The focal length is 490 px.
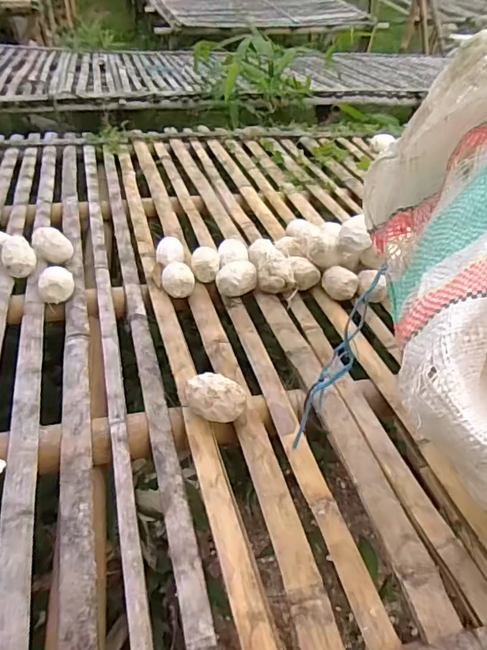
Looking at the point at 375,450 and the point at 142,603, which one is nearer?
the point at 142,603

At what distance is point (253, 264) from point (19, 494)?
595 mm

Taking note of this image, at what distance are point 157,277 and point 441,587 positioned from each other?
2.367 feet

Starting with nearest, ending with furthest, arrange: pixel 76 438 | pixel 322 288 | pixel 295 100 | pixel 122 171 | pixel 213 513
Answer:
pixel 213 513 < pixel 76 438 < pixel 322 288 < pixel 122 171 < pixel 295 100

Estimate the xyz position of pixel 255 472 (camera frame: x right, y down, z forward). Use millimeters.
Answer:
(16, 197, 661)

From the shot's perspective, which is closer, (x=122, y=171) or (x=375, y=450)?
(x=375, y=450)

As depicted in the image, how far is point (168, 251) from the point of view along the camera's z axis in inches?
41.27

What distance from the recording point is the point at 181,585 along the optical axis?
55.2cm

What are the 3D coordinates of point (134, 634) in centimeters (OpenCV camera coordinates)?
(-11.1, 31.7, 50.5)

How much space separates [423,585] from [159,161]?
4.461 feet

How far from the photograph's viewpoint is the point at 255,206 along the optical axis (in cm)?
134.7

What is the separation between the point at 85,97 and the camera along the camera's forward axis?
6.808ft

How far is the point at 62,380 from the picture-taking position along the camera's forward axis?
0.79 meters

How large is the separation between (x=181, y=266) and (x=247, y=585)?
59.3cm

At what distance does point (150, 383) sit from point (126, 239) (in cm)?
49.9

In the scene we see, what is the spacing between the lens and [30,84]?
7.426 feet

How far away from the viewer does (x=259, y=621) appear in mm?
525

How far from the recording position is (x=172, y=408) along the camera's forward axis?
76.0 centimetres

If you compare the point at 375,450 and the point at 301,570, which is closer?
the point at 301,570

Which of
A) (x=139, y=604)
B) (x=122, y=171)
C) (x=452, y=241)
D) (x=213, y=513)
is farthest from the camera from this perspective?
(x=122, y=171)

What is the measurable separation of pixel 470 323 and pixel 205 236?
0.91 metres

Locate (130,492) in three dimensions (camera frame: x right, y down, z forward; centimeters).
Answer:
(-14.4, 21.3, 62.9)

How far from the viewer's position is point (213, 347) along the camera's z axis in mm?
863
